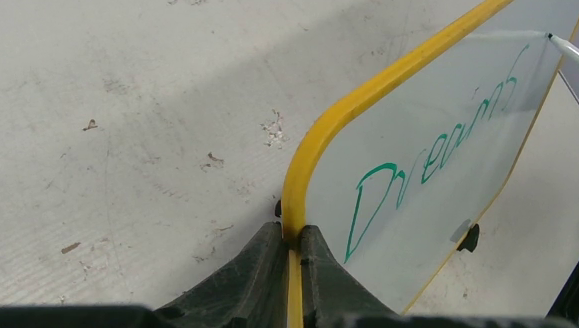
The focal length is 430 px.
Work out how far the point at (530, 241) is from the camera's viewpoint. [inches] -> From the viewpoint of this photo, the point at (530, 241) is 20.3 inches away.
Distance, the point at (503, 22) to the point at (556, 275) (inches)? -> A string stretched from the point at (503, 22) to the point at (556, 275) would measure 17.5 inches.
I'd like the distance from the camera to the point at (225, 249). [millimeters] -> The distance between the lens and the point at (225, 249) is 344 millimeters.
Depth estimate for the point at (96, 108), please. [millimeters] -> The camera is separated from the point at (96, 108) by 337 millimeters.
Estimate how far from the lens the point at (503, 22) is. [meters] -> Measured from the camera, the point at (503, 22) is 0.202 meters away.
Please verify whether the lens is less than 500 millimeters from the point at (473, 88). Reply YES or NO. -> YES
